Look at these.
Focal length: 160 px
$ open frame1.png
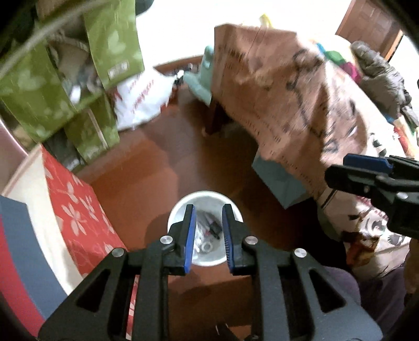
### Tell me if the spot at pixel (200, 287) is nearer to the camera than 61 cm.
yes

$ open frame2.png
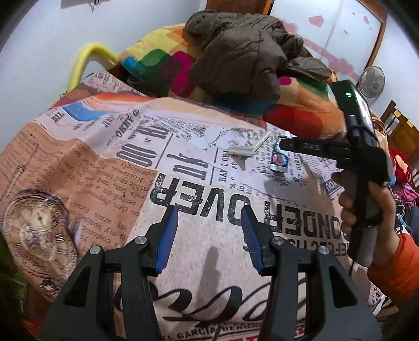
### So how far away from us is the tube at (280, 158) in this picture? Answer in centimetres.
Somewhere near 23.9 cm.

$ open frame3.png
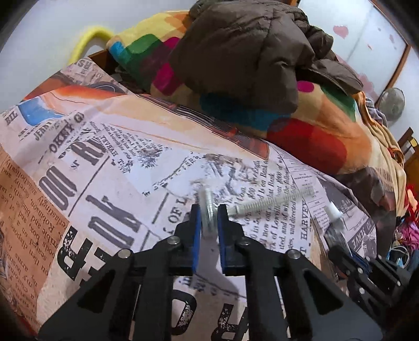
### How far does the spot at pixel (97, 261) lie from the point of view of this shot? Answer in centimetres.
Approximately 8.6 cm.

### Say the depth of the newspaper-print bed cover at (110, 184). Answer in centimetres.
12.6 cm.

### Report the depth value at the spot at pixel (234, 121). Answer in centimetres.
The spot at pixel (234, 121) sits about 27.9 cm away.

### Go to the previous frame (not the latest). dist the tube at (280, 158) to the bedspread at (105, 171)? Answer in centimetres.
roughly 25.9 cm

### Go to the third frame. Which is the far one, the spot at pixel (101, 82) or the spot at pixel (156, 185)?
The spot at pixel (101, 82).

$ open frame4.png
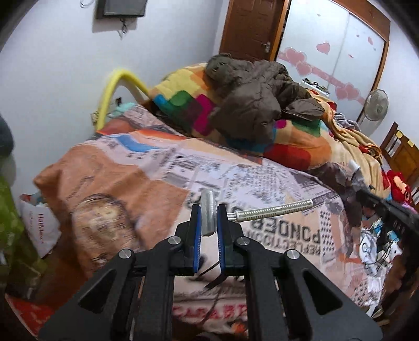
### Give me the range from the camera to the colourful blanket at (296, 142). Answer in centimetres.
Estimated at 49.3 cm.

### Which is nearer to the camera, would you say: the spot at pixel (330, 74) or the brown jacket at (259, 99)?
The nearer one is the brown jacket at (259, 99).

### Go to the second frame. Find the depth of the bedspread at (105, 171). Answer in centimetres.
Maybe 18.1 cm.

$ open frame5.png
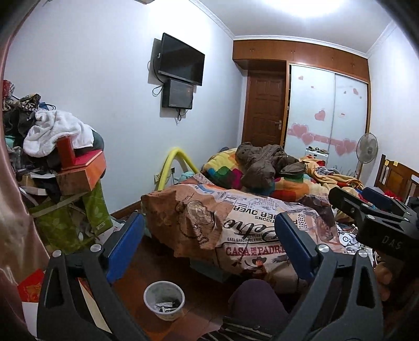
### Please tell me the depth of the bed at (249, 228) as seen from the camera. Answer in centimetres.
It's about 63.2 cm away.

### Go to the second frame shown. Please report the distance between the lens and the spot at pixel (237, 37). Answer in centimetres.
Maybe 23.1 cm.

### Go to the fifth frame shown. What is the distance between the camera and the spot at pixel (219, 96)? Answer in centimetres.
235.1 cm from the camera.

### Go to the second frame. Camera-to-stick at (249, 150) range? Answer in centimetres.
It's about 24.1 cm away.

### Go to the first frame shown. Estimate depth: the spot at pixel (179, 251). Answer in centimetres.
7.2 cm or so.

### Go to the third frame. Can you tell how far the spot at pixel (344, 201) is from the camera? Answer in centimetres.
Somewhere near 18.5 cm.

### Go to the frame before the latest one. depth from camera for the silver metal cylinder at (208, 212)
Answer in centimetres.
It's roughly 12.6 cm from the lens.

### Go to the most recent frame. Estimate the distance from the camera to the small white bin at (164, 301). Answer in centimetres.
Around 61.4 cm.

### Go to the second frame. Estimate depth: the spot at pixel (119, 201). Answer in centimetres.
Its depth is about 16.3 cm.

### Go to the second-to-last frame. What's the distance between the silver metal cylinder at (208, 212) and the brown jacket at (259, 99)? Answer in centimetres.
Approximately 37.7 cm.

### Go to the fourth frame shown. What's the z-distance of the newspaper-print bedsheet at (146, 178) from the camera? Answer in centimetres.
34.6 cm or so.

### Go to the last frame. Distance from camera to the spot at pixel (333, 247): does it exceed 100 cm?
no

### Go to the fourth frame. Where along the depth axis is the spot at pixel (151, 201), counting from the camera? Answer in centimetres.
The camera is 30.9 cm from the spot at pixel (151, 201).

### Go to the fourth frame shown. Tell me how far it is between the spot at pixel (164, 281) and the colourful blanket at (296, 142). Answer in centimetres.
Roughly 56.1 cm in a straight line.

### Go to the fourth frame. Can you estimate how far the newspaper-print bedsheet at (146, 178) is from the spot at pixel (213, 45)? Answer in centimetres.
The distance is about 274.9 cm.

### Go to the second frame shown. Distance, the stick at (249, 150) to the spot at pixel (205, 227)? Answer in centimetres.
Roughly 13.5 cm in a straight line.

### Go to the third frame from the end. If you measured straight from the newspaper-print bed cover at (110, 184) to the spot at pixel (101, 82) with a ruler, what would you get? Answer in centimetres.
About 35.5 cm.

